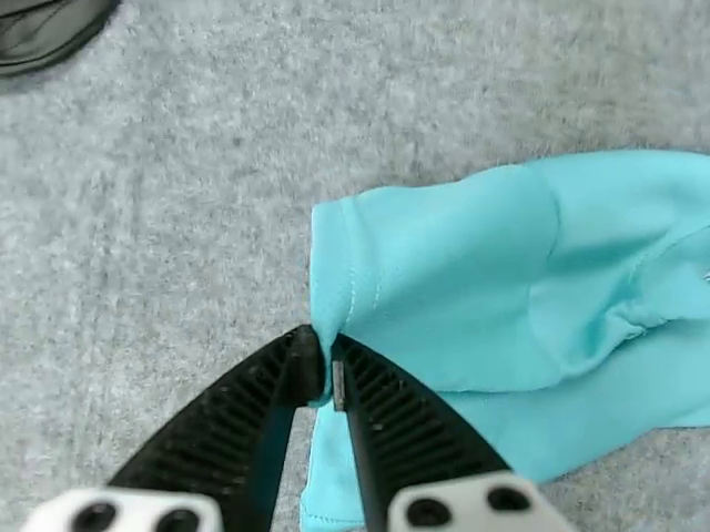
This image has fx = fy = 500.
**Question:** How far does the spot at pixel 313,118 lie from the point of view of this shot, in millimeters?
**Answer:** 218 mm

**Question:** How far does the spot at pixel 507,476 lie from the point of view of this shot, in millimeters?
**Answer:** 79 mm

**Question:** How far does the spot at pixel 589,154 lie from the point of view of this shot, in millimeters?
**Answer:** 195 mm

